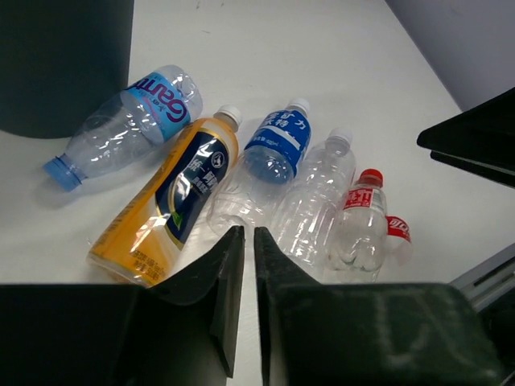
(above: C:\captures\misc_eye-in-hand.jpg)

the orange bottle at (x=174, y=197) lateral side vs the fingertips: Left.
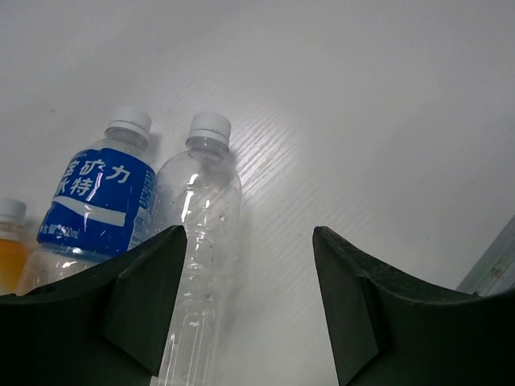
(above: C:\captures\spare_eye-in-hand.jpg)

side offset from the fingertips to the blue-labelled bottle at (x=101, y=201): Left 9.4 centimeters.
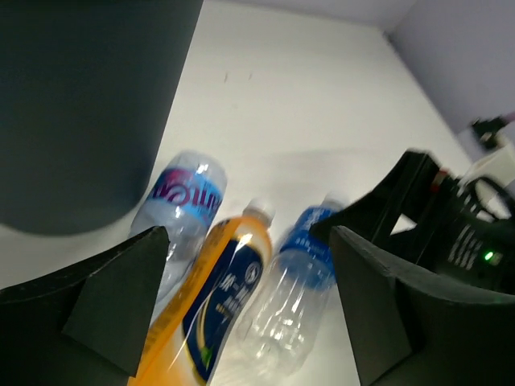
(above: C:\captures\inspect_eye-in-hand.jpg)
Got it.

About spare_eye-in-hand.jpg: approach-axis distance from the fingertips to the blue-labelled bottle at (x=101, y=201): 4.1 centimeters.
